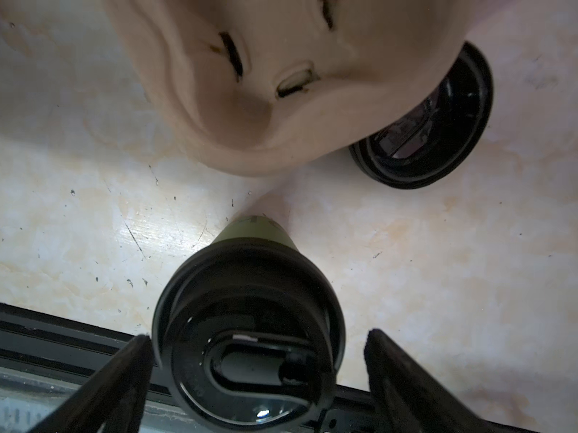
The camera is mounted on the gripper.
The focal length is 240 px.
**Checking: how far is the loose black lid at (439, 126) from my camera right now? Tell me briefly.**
Depth: 198 millimeters.

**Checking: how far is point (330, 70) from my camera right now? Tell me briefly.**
Depth: 114 millimeters.

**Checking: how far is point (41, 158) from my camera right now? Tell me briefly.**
Depth: 179 millimeters.

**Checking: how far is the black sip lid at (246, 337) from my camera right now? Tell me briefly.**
Depth: 97 millimeters.

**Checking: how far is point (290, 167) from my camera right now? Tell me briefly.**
Depth: 86 millimeters.

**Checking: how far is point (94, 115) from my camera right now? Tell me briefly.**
Depth: 177 millimeters.

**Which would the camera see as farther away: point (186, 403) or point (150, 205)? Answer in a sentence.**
I think point (150, 205).

